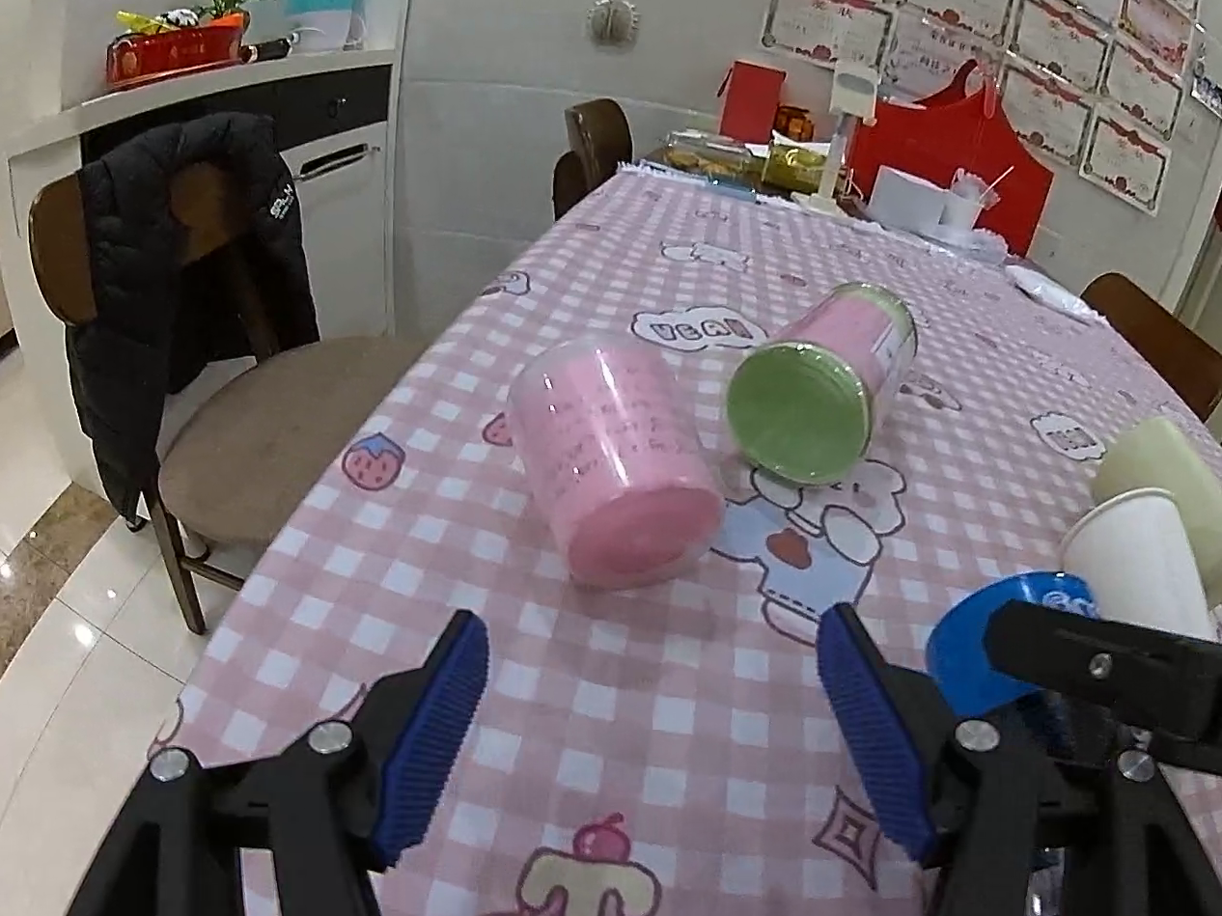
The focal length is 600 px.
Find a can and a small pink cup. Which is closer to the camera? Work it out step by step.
Can: at (808, 400), depth ≈ 24.1 cm
Small pink cup: at (625, 491), depth ≈ 17.2 cm
Compare the depths: 17.2 < 24.1
Answer: small pink cup
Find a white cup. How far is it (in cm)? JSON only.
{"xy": [1129, 548], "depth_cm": 18.8}
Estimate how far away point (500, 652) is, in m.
0.174
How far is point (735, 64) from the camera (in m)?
0.951
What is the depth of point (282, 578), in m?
0.173
